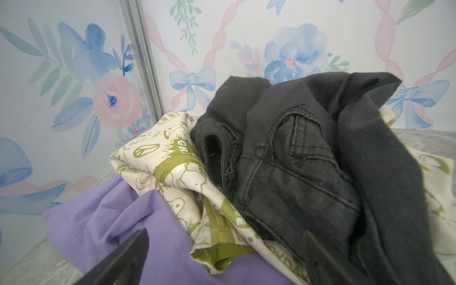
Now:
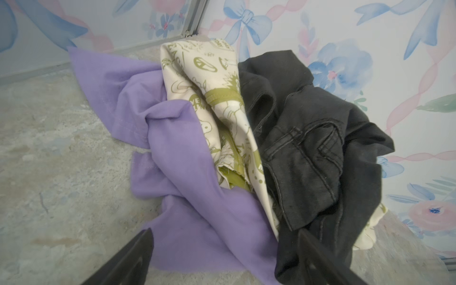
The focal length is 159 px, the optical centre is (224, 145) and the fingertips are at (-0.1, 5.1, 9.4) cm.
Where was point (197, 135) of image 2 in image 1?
[166, 223]
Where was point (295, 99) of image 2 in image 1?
[252, 114]
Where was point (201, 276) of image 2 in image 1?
out of view
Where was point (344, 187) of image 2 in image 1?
[358, 177]
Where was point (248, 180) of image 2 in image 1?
[243, 242]
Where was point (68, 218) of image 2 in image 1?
out of view
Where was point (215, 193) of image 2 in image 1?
out of view
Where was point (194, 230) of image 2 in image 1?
out of view
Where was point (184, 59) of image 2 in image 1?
[126, 158]
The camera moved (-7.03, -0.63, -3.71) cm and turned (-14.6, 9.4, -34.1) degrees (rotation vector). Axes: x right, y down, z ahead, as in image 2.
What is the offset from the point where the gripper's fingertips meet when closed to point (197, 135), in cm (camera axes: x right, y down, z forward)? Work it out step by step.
Same point in image 1: (166, 223)
Lens distortion: small
Corrected for the turn = (166, 223) rotated by (14.6, -9.4, 34.1) degrees = (116, 131)
Shift in x = 116 − 197 = -81 px
Pixels from centre = 116 − 224 = -108 px
Depth = (focal length × move right − pixels from centre × move ahead) ÷ shift = (159 × (-7.03) − (-108) × (-3.71)) ÷ (-81) = (-1117.77 − 400.68) ÷ (-81) = -1518.45 ÷ (-81) = 18.7 cm
Right of the camera = (x − centre x) × depth ÷ focal length = (197 − 224) × 18.7 ÷ 159 = -3.2 cm
Down from the camera = (y − centre y) × depth ÷ focal length = (135 − 145) × 18.7 ÷ 159 = -1.2 cm
From the fingertips = (right, down, depth) − fingertips = (-3.2, -1.2, 18.7) − (-0.1, 5.1, 9.4) = (-3.1, -6.3, 9.3) cm
Would closing now pinch that exact spot? no
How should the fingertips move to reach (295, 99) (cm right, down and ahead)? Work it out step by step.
Same point in image 1: (252, 114)
Lens distortion: small
Corrected for the turn = (252, 114) rotated by (14.6, -9.4, 34.1) degrees = (253, 88)
Shift in x = 253 − 295 = -42 px
Pixels from centre = 253 − 224 = 29 px
Depth = (focal length × move right − pixels from centre × move ahead) ÷ shift = (159 × (-7.03) − 29 × (-3.71)) ÷ (-42) = (-1117.77 − (-107.59)) ÷ (-42) = -1010.18 ÷ (-42) = 24.1 cm
Right of the camera ≈ 10.7 cm
Down from the camera ≈ -6.5 cm
From the fingertips = (right, down, depth) − fingertips = (10.7, -6.5, 24.1) − (-0.1, 5.1, 9.4) = (10.8, -11.6, 14.7) cm
Would closing now pinch that exact spot? no
